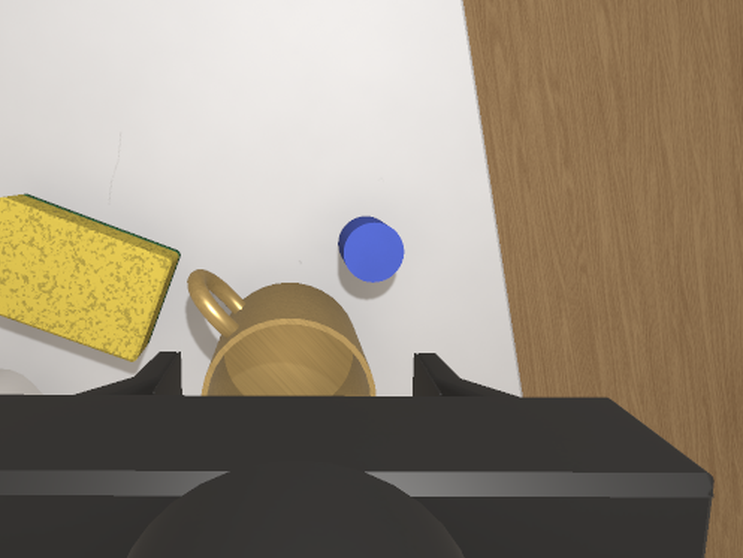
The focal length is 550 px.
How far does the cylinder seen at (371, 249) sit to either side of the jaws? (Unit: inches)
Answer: 1.7 right
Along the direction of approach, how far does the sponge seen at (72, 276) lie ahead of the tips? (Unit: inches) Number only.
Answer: 6.4
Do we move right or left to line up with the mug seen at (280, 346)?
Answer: left
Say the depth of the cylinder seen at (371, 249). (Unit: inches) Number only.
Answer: 12.5
